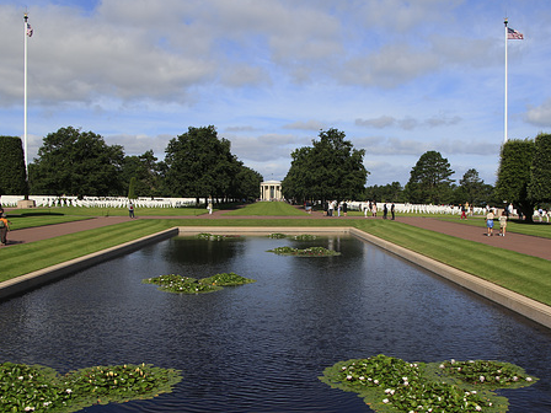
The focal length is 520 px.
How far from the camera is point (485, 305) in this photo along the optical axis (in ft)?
50.1

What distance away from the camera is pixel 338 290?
17477 mm

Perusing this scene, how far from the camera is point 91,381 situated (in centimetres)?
874

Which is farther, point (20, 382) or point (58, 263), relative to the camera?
point (58, 263)

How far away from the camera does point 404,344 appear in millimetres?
11151

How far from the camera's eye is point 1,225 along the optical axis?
26.6 meters

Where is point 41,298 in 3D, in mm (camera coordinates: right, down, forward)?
(-7337, 2887, 16440)

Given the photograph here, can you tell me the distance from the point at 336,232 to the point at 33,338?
109 feet

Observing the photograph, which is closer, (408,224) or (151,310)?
(151,310)

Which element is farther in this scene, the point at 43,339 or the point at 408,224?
the point at 408,224

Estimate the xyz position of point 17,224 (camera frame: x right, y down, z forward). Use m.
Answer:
(-20.08, 1.43, 41.23)

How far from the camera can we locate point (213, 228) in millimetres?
43741

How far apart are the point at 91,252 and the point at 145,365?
1720 cm

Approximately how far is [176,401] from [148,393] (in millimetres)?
586

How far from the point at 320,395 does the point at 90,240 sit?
83.1ft

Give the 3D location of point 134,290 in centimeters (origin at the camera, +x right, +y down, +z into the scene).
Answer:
(-471, 284, 1746)

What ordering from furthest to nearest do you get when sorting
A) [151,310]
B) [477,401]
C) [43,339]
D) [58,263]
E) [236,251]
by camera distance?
[236,251]
[58,263]
[151,310]
[43,339]
[477,401]

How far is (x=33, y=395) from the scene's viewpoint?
8121mm

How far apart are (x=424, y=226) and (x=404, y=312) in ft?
101

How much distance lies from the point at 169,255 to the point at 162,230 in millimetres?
12412

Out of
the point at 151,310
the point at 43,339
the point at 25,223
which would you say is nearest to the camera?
the point at 43,339

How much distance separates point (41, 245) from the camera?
2690 cm

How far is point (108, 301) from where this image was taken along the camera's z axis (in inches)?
620
